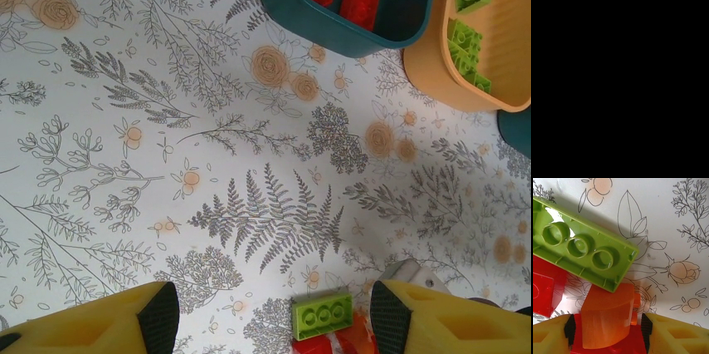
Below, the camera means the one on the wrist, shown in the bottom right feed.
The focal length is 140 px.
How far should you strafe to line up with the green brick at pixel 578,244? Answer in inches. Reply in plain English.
Compared with the fingertips, the green brick at pixel 578,244 sits off to the side by 0.7 inches left.
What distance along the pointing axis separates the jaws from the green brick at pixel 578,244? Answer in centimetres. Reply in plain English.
To be level with the green brick at pixel 578,244, the gripper must still advance 1.2 centimetres.
